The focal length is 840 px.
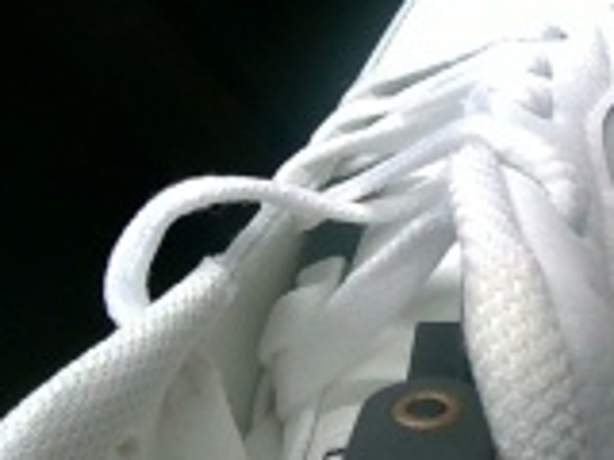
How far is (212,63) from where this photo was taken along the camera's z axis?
1.402 meters

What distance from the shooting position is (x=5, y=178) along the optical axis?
1.197m

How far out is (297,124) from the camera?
57.00 inches

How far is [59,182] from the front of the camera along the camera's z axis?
1.243 metres

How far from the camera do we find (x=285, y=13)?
53.68 inches

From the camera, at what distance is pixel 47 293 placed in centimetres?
121.4

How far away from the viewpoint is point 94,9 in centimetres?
130.2

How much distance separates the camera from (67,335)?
122.4 cm
